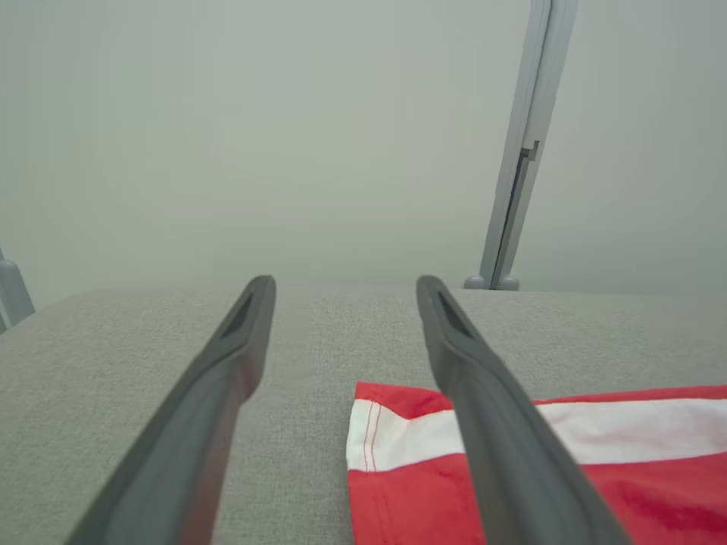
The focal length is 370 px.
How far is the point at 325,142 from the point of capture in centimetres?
63.5

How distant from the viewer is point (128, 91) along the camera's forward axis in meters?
0.594

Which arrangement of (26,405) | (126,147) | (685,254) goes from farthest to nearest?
1. (685,254)
2. (126,147)
3. (26,405)

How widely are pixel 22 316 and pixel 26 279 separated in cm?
11.7

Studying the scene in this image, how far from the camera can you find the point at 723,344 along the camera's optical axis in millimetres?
352

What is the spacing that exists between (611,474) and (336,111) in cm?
58.6

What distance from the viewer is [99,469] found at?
224 mm

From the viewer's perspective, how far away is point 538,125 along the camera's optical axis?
0.627 metres

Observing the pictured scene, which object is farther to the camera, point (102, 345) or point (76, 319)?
point (76, 319)

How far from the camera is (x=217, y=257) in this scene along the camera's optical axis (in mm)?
739

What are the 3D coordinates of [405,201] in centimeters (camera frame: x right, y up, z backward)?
(7.7, 13.2, -68.6)

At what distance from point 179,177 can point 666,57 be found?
33.18 inches

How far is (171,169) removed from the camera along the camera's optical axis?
2.150 ft

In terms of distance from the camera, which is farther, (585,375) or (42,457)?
(585,375)

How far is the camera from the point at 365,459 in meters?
0.219

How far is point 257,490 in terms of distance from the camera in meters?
0.215

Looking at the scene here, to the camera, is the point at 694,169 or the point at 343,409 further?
the point at 694,169

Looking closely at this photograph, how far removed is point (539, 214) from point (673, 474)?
567 mm

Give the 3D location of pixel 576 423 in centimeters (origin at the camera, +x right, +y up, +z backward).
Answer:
(13.4, -9.5, -23.6)

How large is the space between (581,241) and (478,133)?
306 millimetres

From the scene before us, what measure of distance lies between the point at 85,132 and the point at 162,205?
17.2 cm

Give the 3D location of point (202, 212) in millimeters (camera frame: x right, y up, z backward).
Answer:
(-304, 114, -693)

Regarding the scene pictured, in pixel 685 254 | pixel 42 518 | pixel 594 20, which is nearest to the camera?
pixel 42 518
